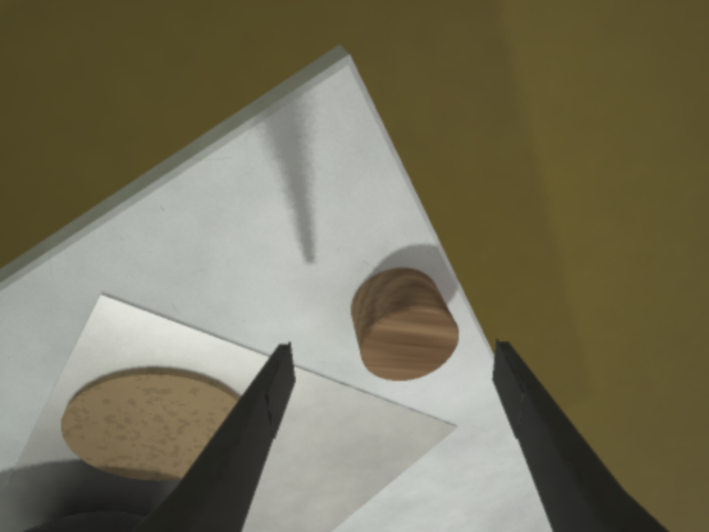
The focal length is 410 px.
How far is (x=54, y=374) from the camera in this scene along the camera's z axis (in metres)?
0.182

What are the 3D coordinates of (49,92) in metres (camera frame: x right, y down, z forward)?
(-0.507, -0.284, 0.759)

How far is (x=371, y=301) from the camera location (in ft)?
0.550

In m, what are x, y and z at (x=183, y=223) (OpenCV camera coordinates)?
(-0.061, -0.014, 0.155)

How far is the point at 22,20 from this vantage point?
707 mm

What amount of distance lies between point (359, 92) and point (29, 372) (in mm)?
177

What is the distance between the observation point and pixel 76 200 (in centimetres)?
85.5

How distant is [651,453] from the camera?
1869mm

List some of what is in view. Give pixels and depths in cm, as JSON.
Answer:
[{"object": "cylinder", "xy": [403, 325], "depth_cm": 15.8}, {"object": "coaster", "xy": [145, 421], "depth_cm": 19.8}]

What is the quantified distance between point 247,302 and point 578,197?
1056 millimetres

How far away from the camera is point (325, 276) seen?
176 millimetres

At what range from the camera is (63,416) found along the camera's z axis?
0.619 ft

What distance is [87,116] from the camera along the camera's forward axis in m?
0.785
